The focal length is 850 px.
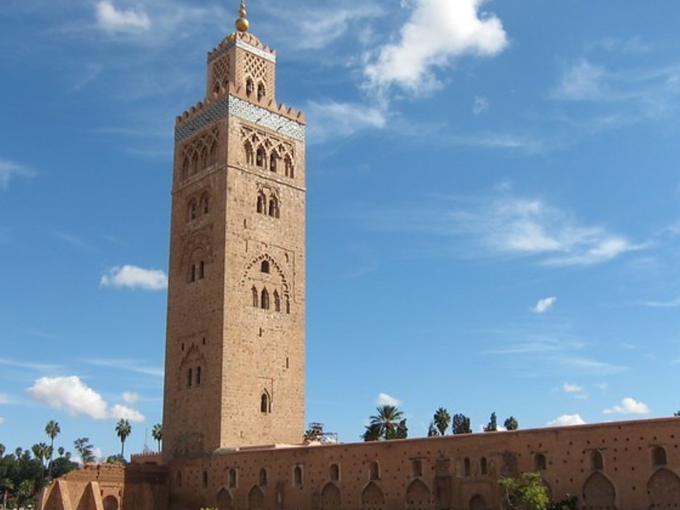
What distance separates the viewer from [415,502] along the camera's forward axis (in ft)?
75.8

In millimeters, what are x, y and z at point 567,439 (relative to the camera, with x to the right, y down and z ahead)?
(5359, 4370, 20344)

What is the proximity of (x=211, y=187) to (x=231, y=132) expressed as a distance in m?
2.24

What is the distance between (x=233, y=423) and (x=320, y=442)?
10.5ft

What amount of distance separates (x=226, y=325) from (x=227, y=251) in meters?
2.76

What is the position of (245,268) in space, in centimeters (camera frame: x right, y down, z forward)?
(-351, 50, 3163)

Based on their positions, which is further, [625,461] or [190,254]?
[190,254]

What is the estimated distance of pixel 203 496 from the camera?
2961cm

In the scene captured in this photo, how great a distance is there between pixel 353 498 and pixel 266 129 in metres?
15.6

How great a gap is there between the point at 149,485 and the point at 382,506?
35.0ft

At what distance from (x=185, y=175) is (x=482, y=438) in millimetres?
18048

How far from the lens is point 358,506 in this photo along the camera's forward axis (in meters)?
24.5

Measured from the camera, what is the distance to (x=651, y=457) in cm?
1896

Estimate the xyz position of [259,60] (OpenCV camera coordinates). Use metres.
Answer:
(-3.32, -8.00, 35.05)

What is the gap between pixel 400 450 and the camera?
23.8 meters

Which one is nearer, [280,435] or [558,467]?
[558,467]

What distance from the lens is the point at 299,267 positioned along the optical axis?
1319 inches

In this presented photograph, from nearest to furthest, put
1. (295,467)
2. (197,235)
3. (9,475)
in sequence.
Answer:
(295,467) < (197,235) < (9,475)

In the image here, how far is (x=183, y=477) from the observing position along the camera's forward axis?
30559 mm

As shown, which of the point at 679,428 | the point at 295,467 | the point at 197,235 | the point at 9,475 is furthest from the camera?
the point at 9,475

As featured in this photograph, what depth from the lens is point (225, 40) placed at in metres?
35.0

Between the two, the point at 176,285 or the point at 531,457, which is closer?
the point at 531,457

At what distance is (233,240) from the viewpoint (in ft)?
104
